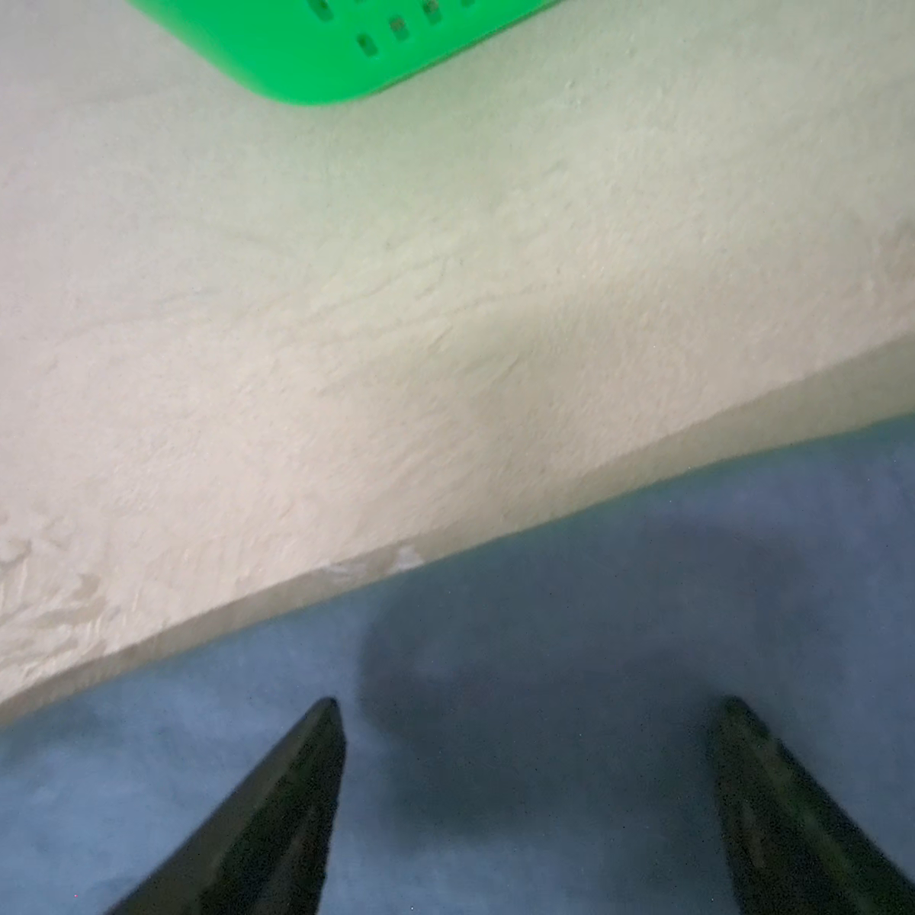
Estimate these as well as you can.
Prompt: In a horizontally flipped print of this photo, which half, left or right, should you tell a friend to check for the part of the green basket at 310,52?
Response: right

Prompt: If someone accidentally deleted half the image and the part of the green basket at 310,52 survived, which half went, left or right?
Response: right

